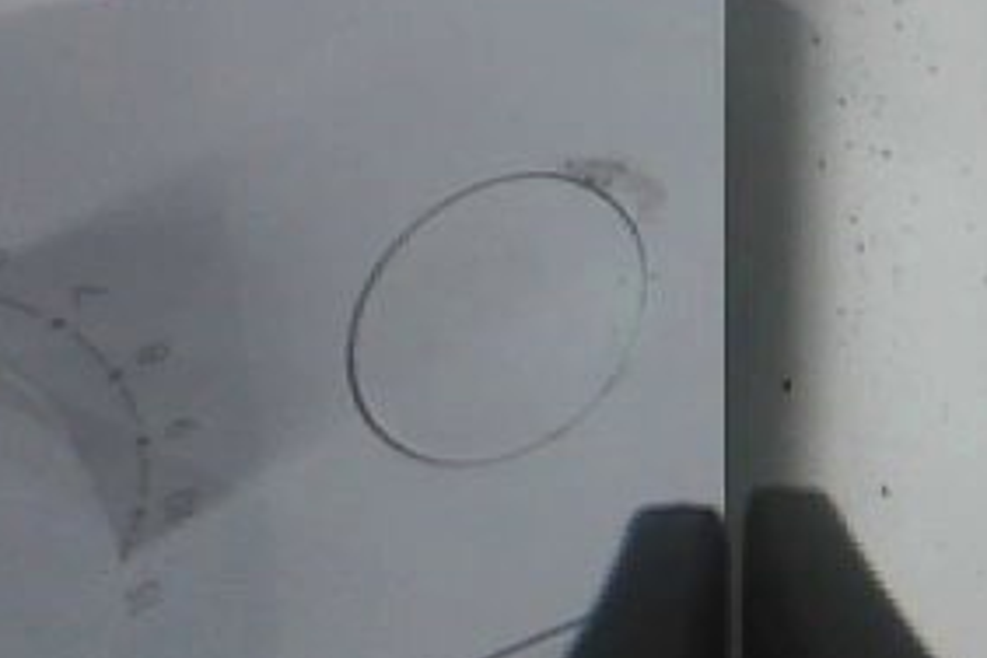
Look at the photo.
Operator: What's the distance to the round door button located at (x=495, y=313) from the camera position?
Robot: 18.3 centimetres
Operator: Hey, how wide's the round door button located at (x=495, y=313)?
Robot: 3.5 centimetres
